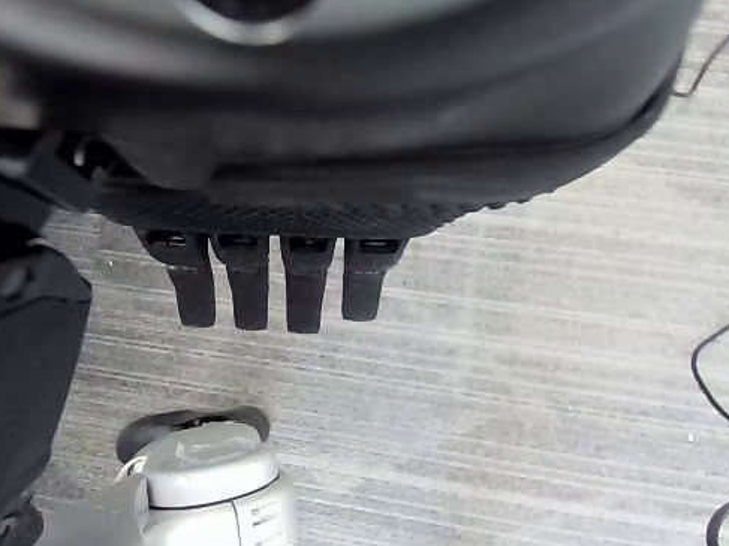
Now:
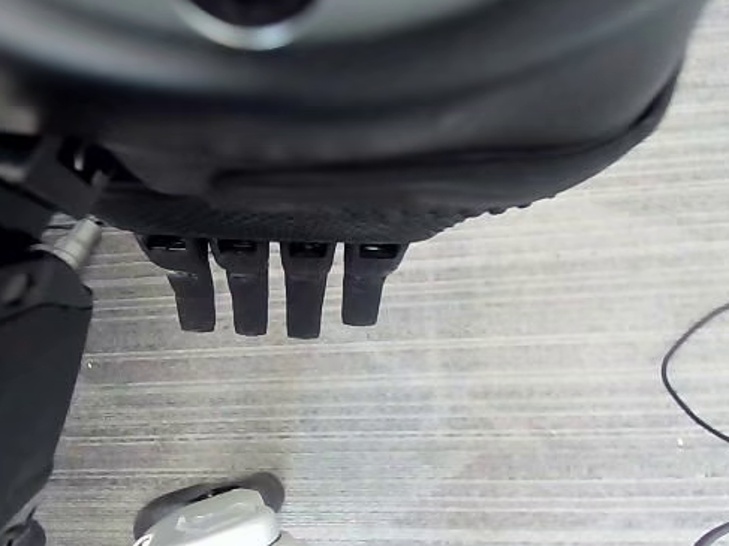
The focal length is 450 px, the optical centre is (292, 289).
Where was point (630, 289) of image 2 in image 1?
[681, 281]
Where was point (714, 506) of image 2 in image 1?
[706, 502]
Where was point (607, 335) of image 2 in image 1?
[646, 323]
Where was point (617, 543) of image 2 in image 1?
[606, 520]
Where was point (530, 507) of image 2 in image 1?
[531, 474]
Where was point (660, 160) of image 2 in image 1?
out of view
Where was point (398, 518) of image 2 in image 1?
[401, 463]
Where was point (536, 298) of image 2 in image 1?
[584, 273]
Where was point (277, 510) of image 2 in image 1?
[278, 440]
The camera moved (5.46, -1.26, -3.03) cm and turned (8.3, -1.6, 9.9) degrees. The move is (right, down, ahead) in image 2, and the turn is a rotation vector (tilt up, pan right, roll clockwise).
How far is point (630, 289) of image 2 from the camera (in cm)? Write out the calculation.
Same point in image 1: (681, 281)
Lens distortion: small
Without the rotation = (681, 281) rotated by (-8.3, 1.6, -9.9) degrees = (701, 277)
Shift in x = 701 - 630 = 71 px
Pixels from centre = 701 - 292 = 409 px
Depth = (focal length × move right - pixels from centre × move ahead) / shift = (450 × 5.46 - 409 × (-3.03)) / 71 = (2457 - (-1239.27)) / 71 = 3696.27 / 71 = 52.1 cm
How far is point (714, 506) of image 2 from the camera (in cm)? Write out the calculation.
Same point in image 1: (706, 502)
Lens distortion: small
Without the rotation = (706, 502) rotated by (-8.3, 1.6, -9.9) degrees = (802, 509)
Shift in x = 802 - 714 = 88 px
Pixels from centre = 802 - 292 = 510 px
Depth = (focal length × move right - pixels from centre × move ahead) / shift = (450 × 5.46 - 510 × (-3.03)) / 88 = (2457 - (-1545.3)) / 88 = 4002.3 / 88 = 45.5 cm
